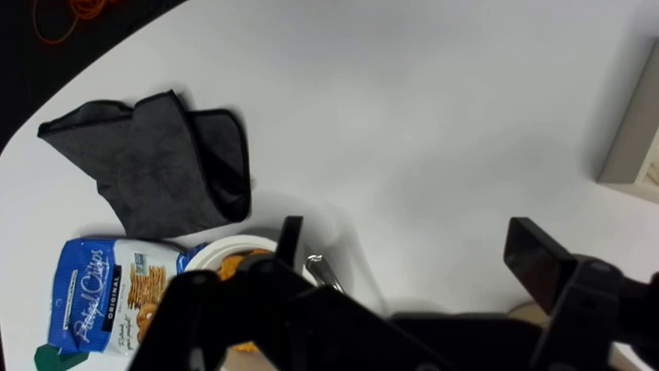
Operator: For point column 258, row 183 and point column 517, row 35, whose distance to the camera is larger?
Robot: point column 258, row 183
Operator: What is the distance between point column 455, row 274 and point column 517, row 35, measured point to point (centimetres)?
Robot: ~23.1 cm
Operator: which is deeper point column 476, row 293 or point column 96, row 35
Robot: point column 96, row 35
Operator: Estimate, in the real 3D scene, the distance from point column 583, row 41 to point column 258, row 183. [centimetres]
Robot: ~33.8 cm
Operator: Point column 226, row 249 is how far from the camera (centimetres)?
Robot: ~36.6 cm
